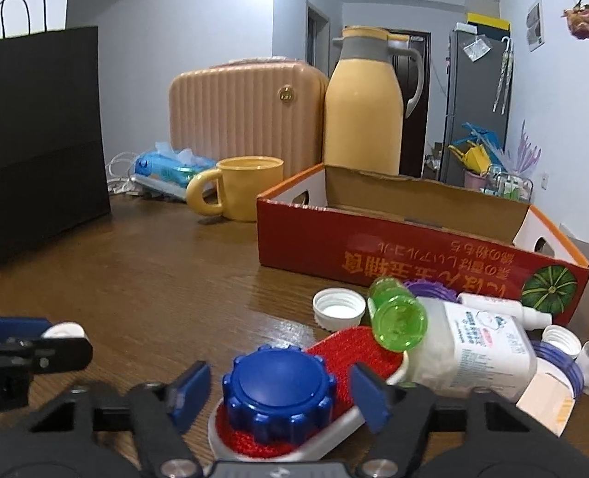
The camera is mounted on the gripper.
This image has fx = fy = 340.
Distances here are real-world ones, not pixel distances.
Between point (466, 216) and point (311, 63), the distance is 377 cm.
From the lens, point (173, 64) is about 288 cm away.
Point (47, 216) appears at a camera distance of 42 cm.
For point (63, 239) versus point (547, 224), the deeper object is point (63, 239).
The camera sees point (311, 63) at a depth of 364 cm.
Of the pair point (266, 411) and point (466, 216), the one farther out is point (466, 216).
